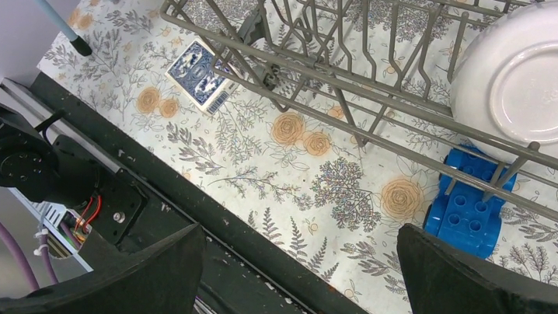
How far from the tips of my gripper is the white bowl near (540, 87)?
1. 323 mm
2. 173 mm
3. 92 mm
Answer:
2
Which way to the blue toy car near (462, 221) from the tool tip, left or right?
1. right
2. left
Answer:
1
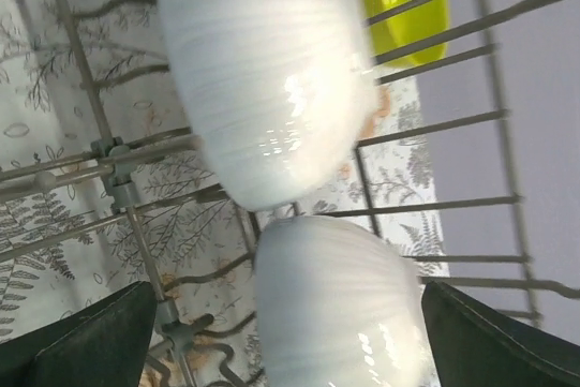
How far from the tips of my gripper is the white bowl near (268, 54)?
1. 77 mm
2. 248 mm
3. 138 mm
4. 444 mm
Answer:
1
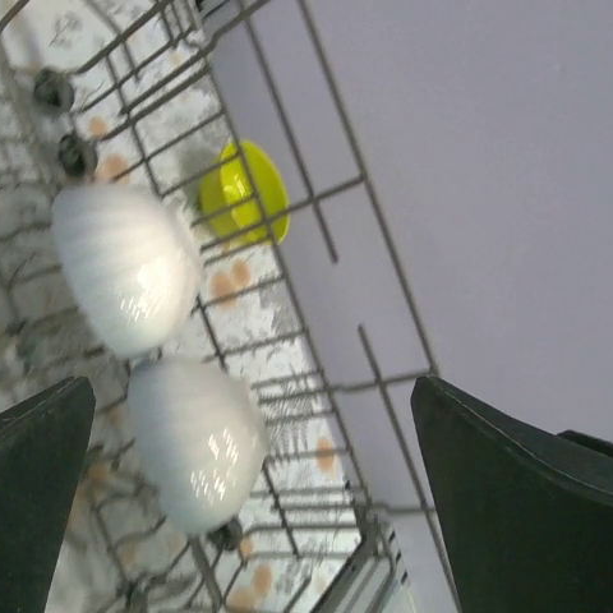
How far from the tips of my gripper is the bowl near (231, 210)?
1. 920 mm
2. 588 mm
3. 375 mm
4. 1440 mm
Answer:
3
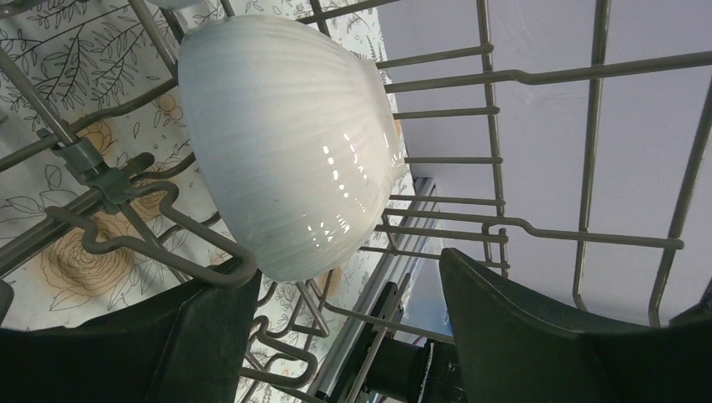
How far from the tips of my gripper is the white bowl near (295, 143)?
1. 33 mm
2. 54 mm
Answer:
2
